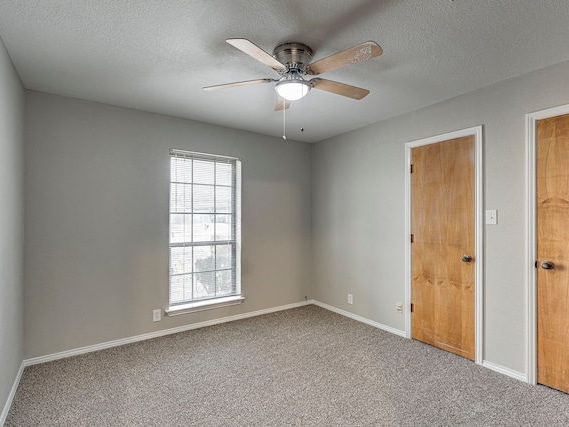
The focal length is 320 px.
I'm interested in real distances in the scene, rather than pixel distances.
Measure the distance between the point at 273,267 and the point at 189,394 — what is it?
2.21 metres

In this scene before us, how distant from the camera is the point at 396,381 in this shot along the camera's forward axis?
259 centimetres

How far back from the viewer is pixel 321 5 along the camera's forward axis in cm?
175

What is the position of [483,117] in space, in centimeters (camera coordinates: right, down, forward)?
(174, -84, 289)

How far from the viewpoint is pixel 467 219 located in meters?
3.02

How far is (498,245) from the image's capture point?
9.18 ft

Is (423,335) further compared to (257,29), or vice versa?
(423,335)

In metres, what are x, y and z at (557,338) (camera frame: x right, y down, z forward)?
(2.03, 0.93, 2.48)

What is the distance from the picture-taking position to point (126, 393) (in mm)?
2351

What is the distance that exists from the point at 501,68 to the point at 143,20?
2.55 meters

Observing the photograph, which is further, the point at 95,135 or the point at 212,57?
the point at 95,135

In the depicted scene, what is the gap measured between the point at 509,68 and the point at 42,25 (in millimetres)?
3206

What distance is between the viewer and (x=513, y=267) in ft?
8.90

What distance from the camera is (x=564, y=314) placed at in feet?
8.05

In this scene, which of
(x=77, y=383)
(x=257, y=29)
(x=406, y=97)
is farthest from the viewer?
(x=406, y=97)

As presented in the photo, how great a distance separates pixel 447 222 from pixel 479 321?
92 cm

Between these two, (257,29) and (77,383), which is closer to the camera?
(257,29)

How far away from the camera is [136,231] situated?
3331mm

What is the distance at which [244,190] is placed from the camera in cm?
414

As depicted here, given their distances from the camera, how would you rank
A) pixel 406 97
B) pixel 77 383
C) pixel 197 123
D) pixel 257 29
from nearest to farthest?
1. pixel 257 29
2. pixel 77 383
3. pixel 406 97
4. pixel 197 123

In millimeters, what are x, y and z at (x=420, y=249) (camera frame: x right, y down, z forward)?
(1416, 376, 3426)

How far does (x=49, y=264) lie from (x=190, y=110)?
6.54 feet

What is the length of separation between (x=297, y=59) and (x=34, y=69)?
2.02m
